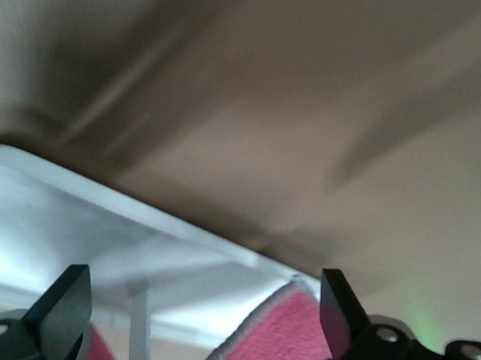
At which pixel can you see the cloth, and how far away, in millimeters? Don't guess: give 'none' if it isn't shown.
278,341, 169mm
What's the horizontal offset of the tray at pixel 56,209 from the tool tip in this view? Answer in millimeters. Don't guess: give 'none' if it isn't shown.
left 61mm
